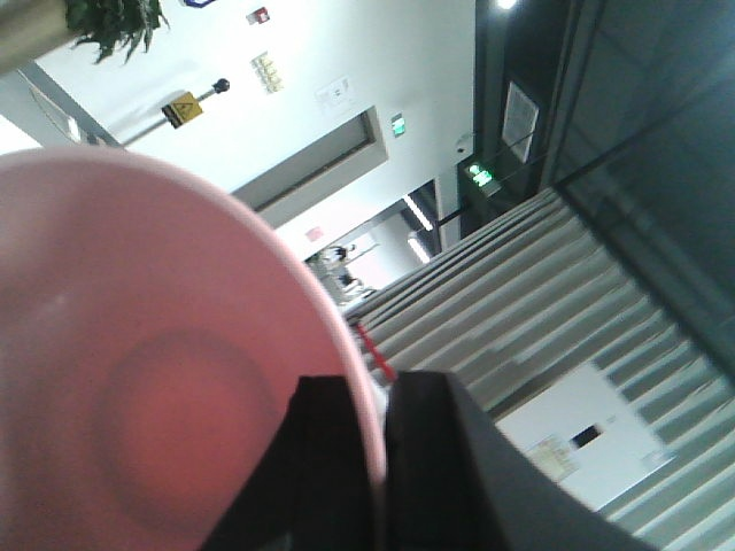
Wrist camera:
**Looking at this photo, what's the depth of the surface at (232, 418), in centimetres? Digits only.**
16.1

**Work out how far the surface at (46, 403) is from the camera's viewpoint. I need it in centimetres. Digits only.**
15.3

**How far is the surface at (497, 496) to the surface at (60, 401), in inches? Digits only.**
5.1

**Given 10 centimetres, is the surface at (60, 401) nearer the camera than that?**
No.

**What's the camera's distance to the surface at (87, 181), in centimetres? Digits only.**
12.5

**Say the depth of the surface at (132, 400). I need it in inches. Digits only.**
6.3

